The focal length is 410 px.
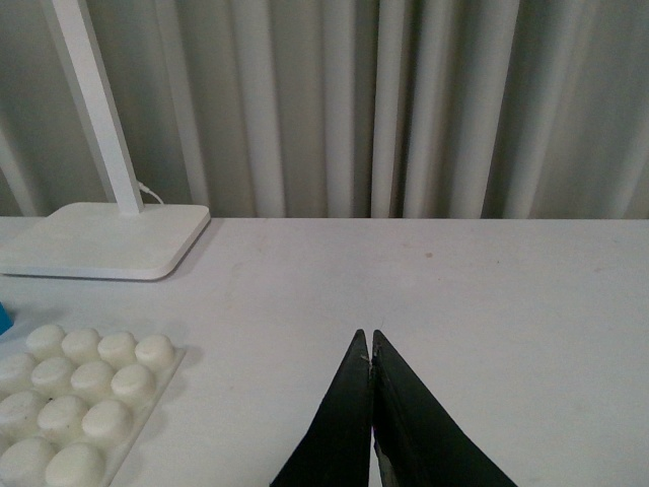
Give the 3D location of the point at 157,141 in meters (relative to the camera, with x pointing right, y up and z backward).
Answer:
(-0.238, 0.152, -0.573)

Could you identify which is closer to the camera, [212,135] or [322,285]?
[322,285]

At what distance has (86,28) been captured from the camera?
1.331 feet

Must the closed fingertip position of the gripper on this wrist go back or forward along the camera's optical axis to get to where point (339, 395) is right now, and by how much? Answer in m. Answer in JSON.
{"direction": "back", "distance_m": 0.026}

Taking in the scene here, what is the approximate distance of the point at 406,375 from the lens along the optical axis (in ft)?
0.265

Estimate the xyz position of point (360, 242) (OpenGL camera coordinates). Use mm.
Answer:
(43, 7, -493)

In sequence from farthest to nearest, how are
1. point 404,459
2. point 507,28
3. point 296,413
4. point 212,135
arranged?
point 212,135, point 507,28, point 296,413, point 404,459

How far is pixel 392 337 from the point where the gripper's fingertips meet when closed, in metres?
0.262

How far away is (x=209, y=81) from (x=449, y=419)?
0.542 m

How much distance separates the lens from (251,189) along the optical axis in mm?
600

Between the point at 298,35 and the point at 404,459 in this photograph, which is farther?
the point at 298,35

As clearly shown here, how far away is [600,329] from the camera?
0.350m

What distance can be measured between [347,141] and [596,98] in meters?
0.314

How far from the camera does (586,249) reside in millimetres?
466

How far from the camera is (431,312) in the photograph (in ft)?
1.238

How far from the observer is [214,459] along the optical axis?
0.260m

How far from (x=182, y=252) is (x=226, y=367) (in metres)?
0.182

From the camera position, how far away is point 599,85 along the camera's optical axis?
49.0 cm

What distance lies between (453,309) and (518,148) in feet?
0.872

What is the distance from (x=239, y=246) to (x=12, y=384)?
263 millimetres

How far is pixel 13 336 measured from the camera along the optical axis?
36.5 centimetres

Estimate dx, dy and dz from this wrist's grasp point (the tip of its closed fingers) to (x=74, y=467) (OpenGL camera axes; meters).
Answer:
(-0.147, -0.099, -0.122)

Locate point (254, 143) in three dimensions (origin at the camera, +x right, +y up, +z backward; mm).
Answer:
(-96, 143, -549)

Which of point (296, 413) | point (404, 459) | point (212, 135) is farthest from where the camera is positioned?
point (212, 135)

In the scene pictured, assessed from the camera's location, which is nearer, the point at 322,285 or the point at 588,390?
the point at 588,390

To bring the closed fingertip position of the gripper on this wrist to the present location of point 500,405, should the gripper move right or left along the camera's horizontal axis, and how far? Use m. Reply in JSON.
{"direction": "right", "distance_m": 0.117}

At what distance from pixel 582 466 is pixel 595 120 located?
442 mm
